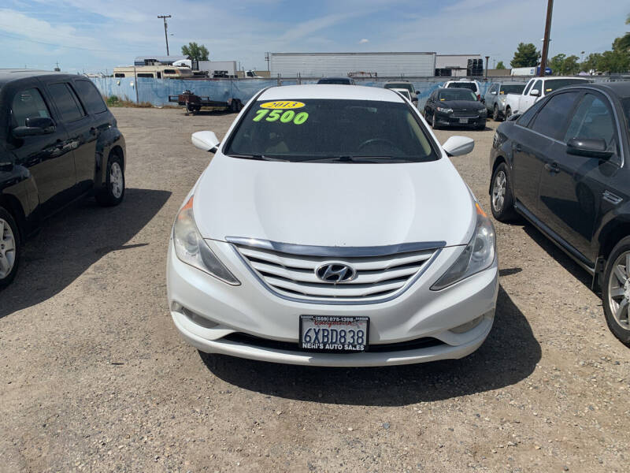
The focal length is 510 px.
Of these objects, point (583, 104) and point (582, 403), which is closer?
point (582, 403)

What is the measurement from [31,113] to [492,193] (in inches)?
208

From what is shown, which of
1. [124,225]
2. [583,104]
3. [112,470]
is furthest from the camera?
[124,225]

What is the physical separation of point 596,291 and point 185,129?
15.8 metres

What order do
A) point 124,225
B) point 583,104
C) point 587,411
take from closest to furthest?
point 587,411, point 583,104, point 124,225

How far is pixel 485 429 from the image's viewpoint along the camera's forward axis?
2.62m

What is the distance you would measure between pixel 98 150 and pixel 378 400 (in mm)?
5052

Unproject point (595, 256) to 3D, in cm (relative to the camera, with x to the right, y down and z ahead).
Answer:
(211, 15, 381)

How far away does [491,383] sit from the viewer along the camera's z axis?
301cm

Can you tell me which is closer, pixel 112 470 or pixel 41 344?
pixel 112 470

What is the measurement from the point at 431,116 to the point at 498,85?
14.8 ft

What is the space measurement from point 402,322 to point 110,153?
5.44 m

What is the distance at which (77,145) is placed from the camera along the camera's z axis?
5.74 metres

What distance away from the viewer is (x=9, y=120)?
458cm

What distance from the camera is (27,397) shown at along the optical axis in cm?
287

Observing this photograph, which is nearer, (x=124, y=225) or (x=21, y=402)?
(x=21, y=402)

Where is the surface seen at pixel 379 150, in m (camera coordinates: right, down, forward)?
(0.49, -0.65, 3.86)

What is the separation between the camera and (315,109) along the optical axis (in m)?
4.27

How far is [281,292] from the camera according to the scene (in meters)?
2.60

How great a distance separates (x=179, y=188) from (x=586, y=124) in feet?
19.0

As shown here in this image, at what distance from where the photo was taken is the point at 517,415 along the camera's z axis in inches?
107

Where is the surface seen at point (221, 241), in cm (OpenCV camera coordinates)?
(-50, 3, 273)

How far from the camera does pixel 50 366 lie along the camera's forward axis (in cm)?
317
